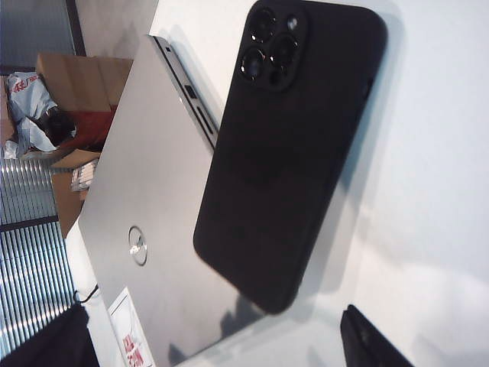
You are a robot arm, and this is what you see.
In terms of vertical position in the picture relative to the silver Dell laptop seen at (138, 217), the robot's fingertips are further down.
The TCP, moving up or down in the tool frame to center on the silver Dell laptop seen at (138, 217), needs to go 122 mm down.
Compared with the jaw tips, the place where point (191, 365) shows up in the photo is lower.
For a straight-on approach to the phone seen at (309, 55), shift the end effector 37 mm right and 45 mm up.
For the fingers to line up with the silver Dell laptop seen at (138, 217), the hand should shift 101 mm left.
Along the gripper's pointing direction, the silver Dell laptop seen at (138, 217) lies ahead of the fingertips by 203 mm.
